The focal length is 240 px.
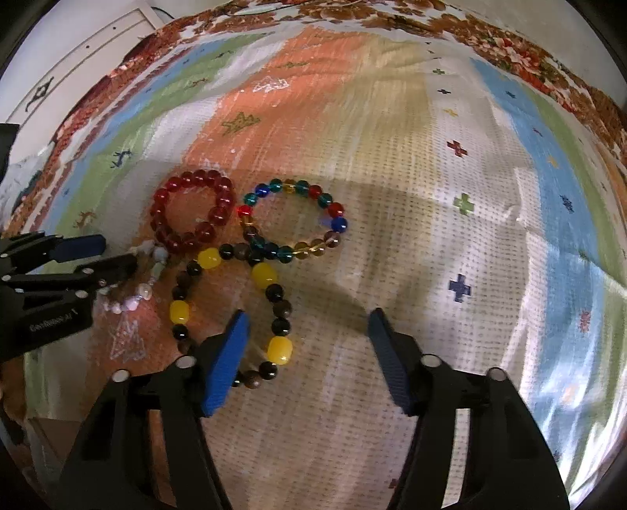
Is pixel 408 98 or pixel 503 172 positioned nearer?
pixel 503 172

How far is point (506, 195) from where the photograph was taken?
0.132m

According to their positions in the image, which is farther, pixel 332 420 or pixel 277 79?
pixel 277 79

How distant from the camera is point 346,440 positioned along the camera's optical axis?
0.092m

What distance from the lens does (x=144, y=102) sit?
25.4cm

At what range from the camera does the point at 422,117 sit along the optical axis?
171mm

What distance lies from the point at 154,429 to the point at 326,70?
0.365 meters

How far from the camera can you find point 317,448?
3.58 inches

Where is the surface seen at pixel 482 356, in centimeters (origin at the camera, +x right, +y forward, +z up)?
(9.3, 9.9, -5.4)

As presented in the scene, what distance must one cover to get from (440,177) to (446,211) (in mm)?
27

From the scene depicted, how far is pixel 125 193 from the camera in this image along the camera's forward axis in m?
0.170

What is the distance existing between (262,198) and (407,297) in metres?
0.106

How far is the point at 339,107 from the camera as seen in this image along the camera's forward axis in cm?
18.4

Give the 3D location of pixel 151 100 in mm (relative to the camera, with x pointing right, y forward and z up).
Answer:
(-250, 250, 242)

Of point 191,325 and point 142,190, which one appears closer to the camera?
point 191,325

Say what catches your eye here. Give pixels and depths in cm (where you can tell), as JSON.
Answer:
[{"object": "star bead", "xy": [142, 293], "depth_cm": 12.6}, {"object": "white cabinet", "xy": [78, 59]}]

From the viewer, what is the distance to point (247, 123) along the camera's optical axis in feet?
0.614

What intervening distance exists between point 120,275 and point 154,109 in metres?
0.257
